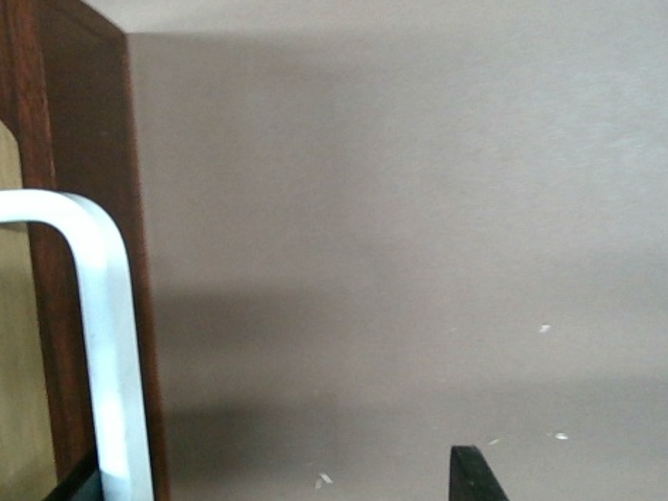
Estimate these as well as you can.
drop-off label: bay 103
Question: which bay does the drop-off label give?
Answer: The label gives bay 103.

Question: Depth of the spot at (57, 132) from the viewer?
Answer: 20.8 centimetres

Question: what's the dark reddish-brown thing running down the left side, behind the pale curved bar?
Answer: a dark wooden frame or edge

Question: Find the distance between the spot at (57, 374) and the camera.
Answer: 15.6 centimetres

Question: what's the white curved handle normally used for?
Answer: It's gripped by hand to pull or move the thing it's attached to.

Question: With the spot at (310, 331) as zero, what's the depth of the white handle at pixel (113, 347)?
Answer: -15.5 centimetres

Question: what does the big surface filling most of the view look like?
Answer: plain greyish-beige, with a few white flecks

